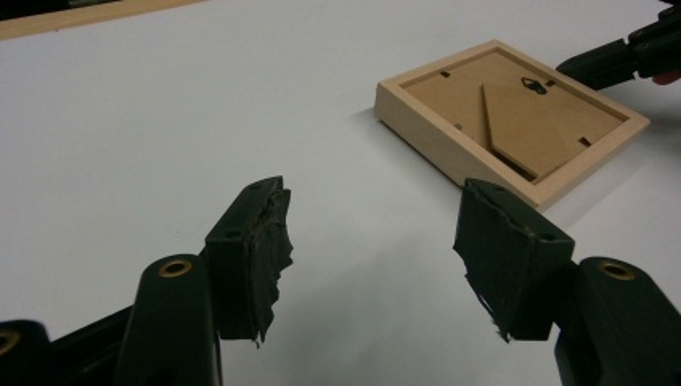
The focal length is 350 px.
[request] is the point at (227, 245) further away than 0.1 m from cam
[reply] No
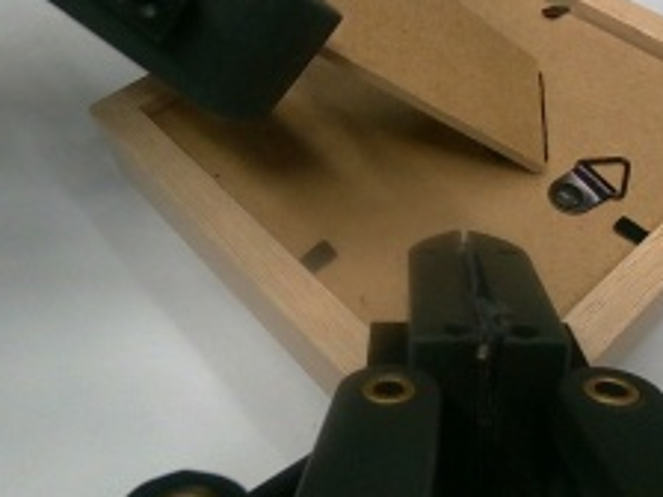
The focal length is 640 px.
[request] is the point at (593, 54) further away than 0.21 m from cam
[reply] No
